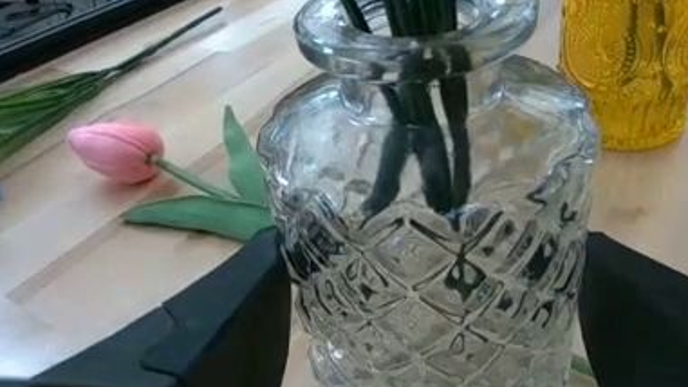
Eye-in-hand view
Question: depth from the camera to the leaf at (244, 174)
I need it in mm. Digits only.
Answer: 270

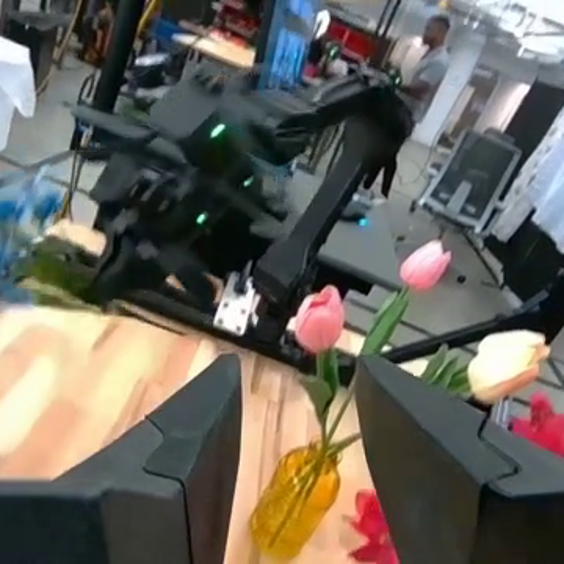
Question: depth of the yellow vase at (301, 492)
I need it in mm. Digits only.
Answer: 482

